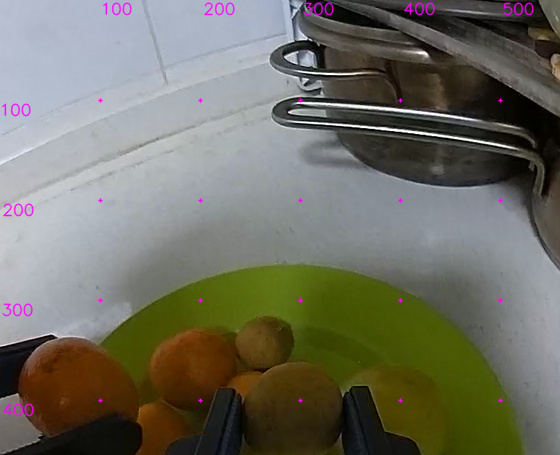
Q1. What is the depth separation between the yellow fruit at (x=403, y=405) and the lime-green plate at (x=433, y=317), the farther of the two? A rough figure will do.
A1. Roughly 6 cm.

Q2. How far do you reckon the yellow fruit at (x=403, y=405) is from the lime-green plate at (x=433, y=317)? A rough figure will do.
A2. The distance is about 7 cm.

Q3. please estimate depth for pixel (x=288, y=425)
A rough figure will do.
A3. I'd say 10 cm.

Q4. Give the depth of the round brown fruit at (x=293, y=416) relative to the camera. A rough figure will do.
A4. 10 cm or so.

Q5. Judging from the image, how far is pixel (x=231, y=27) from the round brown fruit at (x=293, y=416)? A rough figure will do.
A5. About 37 cm, straight-line.

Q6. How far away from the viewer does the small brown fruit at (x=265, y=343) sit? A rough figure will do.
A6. 20 cm, roughly.

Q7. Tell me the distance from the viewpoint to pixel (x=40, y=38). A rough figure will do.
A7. Estimated at 33 cm.

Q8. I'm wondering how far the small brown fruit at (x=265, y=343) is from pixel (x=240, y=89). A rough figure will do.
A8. Looks like 29 cm.

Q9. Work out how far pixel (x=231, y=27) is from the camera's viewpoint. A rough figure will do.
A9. The camera is 39 cm from pixel (x=231, y=27).

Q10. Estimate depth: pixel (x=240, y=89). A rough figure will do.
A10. Somewhere near 42 cm.

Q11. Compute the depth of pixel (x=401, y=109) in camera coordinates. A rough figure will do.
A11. Pixel (x=401, y=109) sits about 26 cm away.

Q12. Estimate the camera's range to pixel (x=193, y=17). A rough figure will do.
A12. Roughly 37 cm from the viewpoint.

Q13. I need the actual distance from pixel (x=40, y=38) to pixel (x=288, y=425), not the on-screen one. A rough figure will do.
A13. Best guess: 38 cm.

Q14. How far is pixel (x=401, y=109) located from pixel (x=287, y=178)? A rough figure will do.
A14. 11 cm or so.

